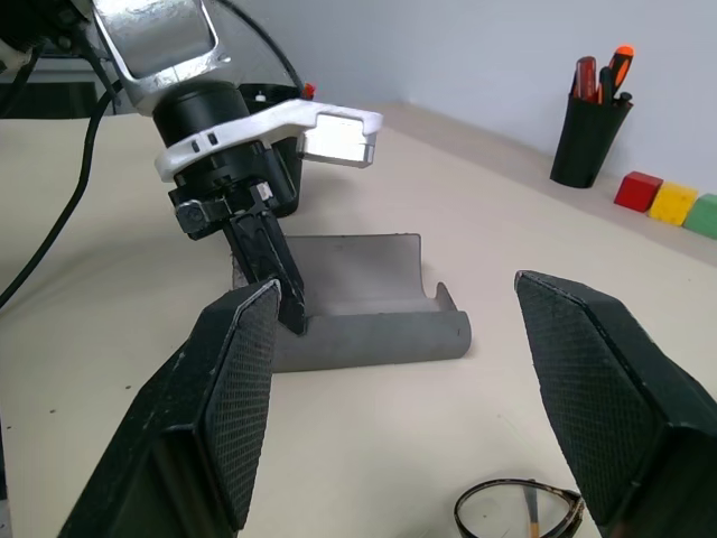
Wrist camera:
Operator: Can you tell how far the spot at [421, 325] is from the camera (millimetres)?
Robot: about 282 mm
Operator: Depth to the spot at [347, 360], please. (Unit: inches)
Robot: about 10.6 in
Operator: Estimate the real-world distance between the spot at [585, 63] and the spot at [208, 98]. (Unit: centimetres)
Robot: about 55.0 cm
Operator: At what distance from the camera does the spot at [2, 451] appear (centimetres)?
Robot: about 21.5 cm
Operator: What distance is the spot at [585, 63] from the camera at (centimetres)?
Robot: about 58.1 cm
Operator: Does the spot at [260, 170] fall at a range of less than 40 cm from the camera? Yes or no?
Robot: yes
